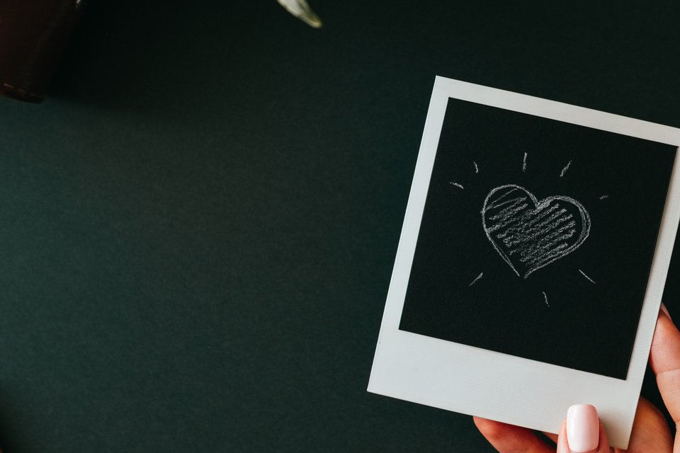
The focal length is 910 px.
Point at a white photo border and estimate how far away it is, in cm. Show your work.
Location: (501, 370)
Endpoints: (482, 416), (584, 107)
Apparent span = sqrt((584 - 482)^2 + (416 - 107)^2) = 325 px
True span: about 11.1 cm
Depth = focal length * true span / apparent span = 910 * 11.1 / 325 = 31.1 cm
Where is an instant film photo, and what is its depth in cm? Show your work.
Location: (531, 257)
Endpoints: (482, 416), (579, 107)
Apparent span = sqrt((579 - 482)^2 + (416 - 107)^2) = 324 px
True span: about 11.0 cm
Depth = focal length * true span / apparent span = 910 * 11.0 / 324 = 30.9 cm
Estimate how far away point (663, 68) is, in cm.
32.8
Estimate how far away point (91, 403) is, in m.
0.325
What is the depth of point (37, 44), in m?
0.288
